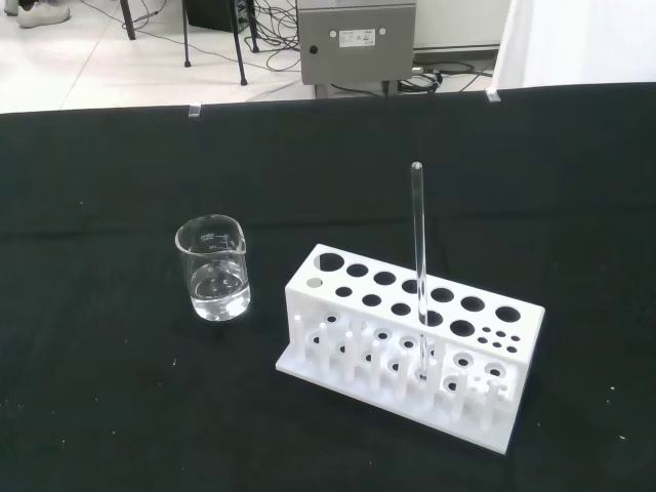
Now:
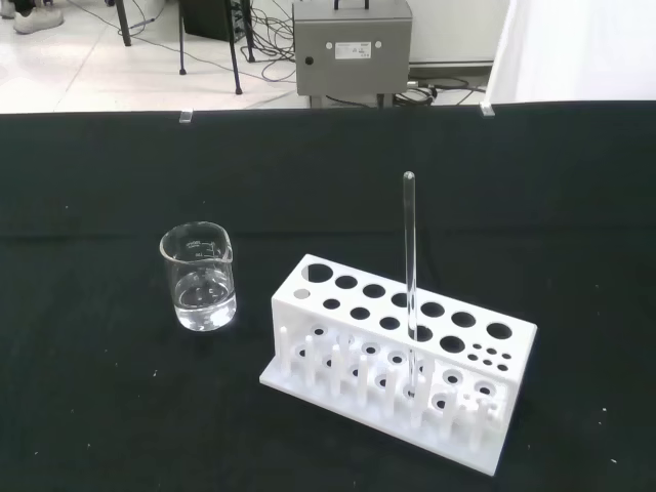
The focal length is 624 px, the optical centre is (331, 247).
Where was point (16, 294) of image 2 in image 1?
[37, 289]
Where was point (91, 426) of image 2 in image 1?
[115, 415]
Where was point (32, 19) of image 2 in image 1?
[35, 14]
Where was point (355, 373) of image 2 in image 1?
[368, 358]
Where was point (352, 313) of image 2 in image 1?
[363, 300]
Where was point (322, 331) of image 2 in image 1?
[335, 318]
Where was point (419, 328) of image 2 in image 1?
[430, 313]
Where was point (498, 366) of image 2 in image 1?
[507, 348]
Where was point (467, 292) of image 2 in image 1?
[476, 277]
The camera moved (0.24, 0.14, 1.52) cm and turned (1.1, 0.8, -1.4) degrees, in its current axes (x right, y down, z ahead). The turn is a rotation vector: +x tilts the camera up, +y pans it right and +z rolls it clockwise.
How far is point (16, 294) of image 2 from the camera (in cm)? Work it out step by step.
Same point in image 1: (37, 289)
Lens distortion: small
Without the rotation = (37, 289) rotated by (-1.1, -0.8, 1.4) degrees = (25, 294)
Parallax in x = 25 - 16 = 9 px, too small to triangulate
Estimated depth ≈ 70.7 cm
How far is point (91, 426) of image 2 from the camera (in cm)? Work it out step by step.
Same point in image 1: (115, 415)
Lens distortion: small
Without the rotation = (115, 415) rotated by (-1.1, -0.8, 1.4) degrees = (100, 423)
Parallax in x = 100 - 91 = 9 px, too small to triangulate
Estimated depth ≈ 57.2 cm
